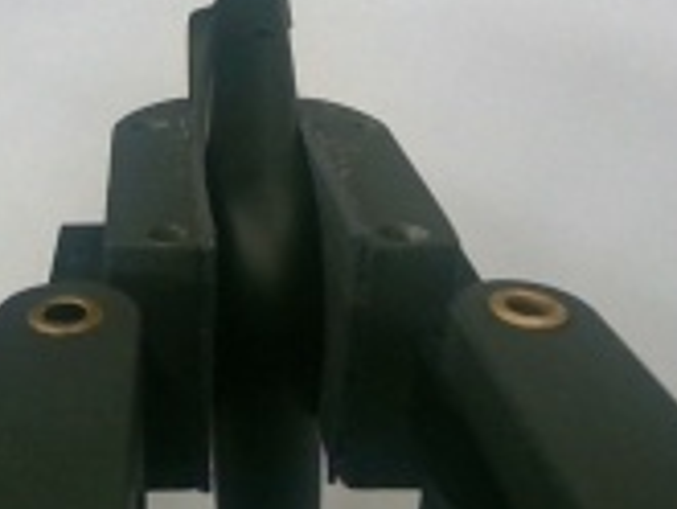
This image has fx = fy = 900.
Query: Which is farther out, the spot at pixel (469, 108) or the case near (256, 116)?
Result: The farther one is the spot at pixel (469, 108).
